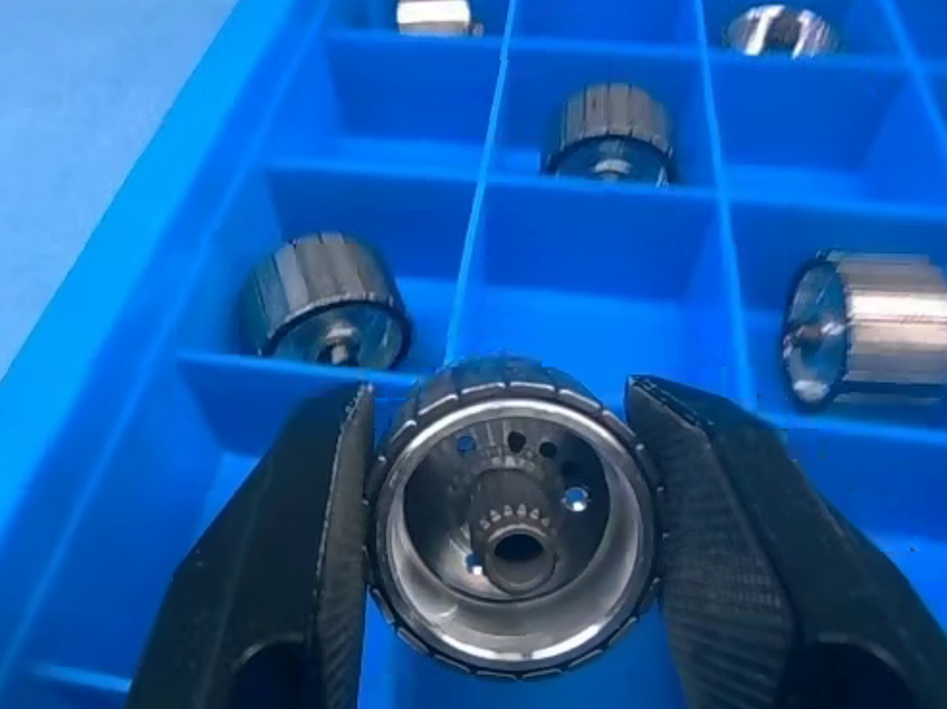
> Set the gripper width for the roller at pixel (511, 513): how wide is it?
3.3 cm.
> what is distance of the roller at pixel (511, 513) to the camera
8.7 cm.
